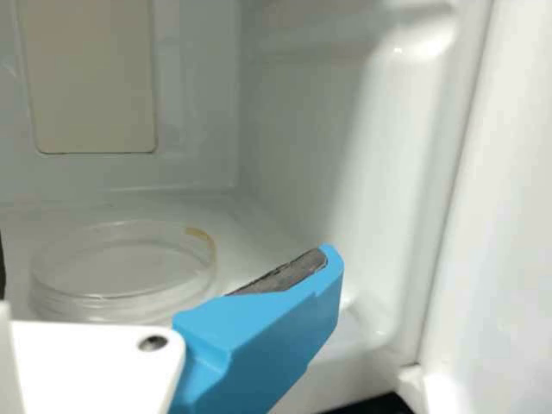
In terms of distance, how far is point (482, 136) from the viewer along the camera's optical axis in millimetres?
152

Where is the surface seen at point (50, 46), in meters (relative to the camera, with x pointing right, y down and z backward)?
(-0.189, -0.135, -0.327)

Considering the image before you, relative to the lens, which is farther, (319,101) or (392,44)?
(319,101)

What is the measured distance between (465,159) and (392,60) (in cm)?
5.6

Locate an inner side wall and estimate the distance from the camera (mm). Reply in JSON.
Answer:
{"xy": [345, 129], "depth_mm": 219}

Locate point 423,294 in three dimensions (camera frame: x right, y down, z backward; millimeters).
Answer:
(69, 41, -183)

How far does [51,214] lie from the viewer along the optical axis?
344 millimetres

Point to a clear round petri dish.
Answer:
[122, 263]

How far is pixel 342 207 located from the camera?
226 mm

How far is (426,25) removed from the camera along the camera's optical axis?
6.25 inches

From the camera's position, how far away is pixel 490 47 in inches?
5.71

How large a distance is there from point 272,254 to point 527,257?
16.1 centimetres

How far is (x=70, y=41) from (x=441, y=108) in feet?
1.02

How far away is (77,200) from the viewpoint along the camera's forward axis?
373 mm

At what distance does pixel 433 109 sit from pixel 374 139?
0.04 meters

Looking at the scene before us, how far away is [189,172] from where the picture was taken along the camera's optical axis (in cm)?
39.9

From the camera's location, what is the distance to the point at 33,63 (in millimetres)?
328

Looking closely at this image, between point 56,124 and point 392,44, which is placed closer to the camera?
point 392,44

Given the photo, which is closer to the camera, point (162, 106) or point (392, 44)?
point (392, 44)
